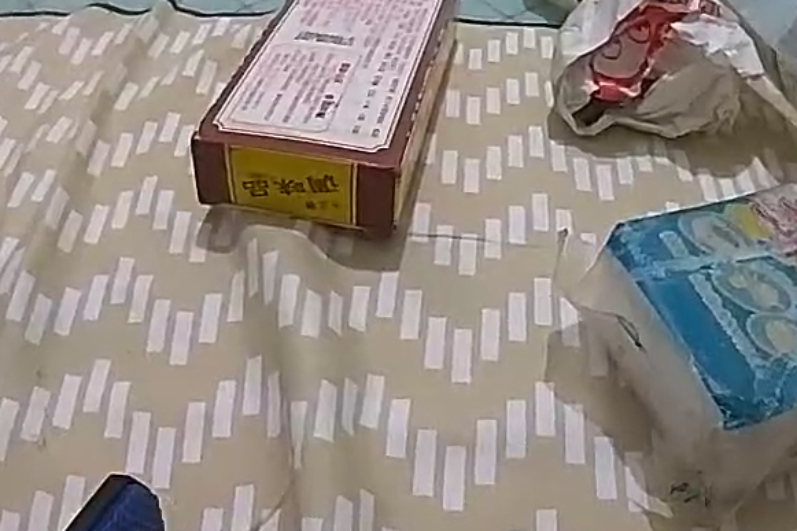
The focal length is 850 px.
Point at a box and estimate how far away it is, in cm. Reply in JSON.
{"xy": [320, 129], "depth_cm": 22.9}
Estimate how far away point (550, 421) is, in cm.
20.3
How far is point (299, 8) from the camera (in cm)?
28.3
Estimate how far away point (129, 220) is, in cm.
23.8
